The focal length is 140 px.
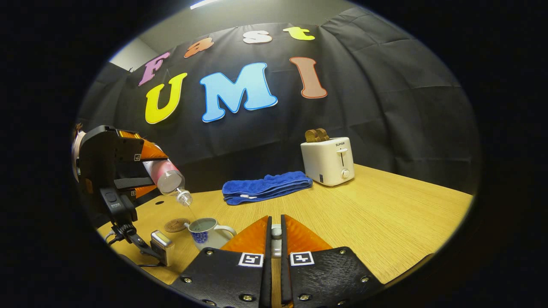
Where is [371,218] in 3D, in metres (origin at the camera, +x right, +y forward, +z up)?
(0.190, 0.192, -0.135)

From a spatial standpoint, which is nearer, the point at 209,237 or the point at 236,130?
the point at 209,237

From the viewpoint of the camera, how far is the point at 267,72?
0.602 meters

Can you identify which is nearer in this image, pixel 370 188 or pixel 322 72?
pixel 370 188

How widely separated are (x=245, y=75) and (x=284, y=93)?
0.250 m

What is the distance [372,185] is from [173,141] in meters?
0.909

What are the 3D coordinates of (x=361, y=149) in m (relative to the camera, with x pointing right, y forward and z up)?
(0.465, 0.625, 0.050)

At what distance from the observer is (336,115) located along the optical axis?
0.649 meters

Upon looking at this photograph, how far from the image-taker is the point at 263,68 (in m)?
0.599

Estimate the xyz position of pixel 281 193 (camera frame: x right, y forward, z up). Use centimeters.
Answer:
(2.2, 44.8, -14.0)

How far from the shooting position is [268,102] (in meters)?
0.611

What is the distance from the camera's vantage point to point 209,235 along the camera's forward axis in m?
0.164

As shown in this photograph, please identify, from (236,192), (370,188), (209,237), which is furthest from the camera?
(236,192)

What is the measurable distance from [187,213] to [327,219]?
0.446m

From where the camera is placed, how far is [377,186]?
31.0 cm

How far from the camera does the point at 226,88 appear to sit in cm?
59.9

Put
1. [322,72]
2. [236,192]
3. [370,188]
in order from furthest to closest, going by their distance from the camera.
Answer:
[322,72] → [236,192] → [370,188]

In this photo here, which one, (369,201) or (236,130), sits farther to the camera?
(236,130)

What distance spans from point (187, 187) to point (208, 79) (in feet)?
2.304

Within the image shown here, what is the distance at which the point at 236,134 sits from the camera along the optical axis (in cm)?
62.0

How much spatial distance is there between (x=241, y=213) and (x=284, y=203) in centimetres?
13.0

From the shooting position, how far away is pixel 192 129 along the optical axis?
23.59 inches

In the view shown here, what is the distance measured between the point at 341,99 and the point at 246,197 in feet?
2.365
